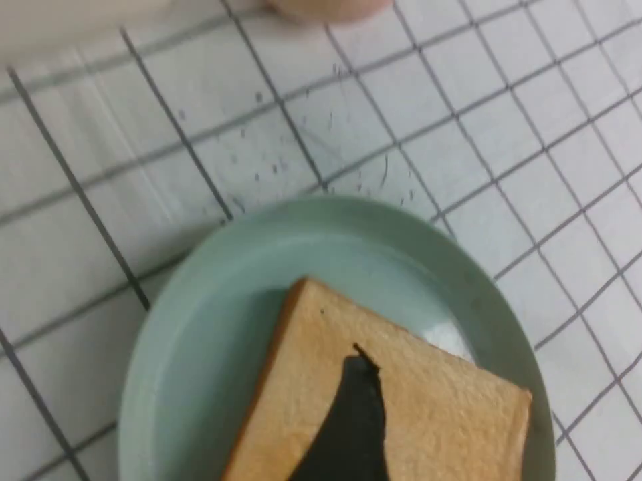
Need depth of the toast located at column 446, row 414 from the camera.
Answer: around 226 millimeters
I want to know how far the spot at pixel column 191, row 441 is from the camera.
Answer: around 220 millimeters
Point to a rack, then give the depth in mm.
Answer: This image doesn't seem to have a rack in it.
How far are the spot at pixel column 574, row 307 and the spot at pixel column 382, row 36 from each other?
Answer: around 176 millimeters
